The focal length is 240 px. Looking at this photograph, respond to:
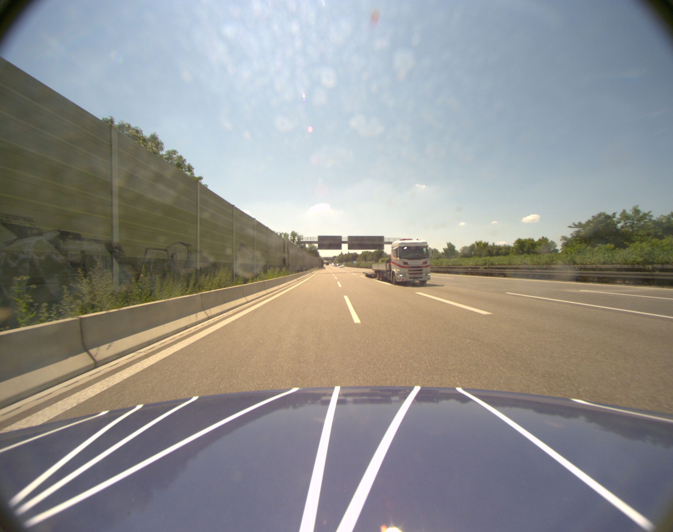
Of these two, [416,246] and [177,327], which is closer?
[177,327]

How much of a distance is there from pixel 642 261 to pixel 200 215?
75.2ft

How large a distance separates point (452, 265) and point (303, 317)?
3002 cm

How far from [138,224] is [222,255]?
5.61 m

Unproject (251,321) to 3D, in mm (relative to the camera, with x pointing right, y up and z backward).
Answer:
(-2757, -1696, -7550)

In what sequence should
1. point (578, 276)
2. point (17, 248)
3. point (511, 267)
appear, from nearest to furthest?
1. point (17, 248)
2. point (578, 276)
3. point (511, 267)

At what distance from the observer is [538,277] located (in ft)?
65.5

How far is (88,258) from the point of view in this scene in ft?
19.3

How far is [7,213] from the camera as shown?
4408 millimetres

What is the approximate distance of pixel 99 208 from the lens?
20.2ft

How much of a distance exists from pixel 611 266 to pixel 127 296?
2372cm

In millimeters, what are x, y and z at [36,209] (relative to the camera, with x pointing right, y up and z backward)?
(-6155, 1209, -4823)

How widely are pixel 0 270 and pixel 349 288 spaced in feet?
48.4

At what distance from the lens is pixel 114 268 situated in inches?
256

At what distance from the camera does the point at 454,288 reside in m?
14.8

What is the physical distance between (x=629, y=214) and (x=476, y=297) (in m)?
39.1

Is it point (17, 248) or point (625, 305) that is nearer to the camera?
point (17, 248)

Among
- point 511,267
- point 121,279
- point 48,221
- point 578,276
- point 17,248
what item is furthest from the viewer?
point 511,267

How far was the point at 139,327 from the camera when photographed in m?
5.02

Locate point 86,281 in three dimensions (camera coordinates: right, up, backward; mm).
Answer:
(-6112, -321, -5740)

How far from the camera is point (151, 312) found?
534cm

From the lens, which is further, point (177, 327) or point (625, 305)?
point (625, 305)

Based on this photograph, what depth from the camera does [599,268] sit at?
14.8 m
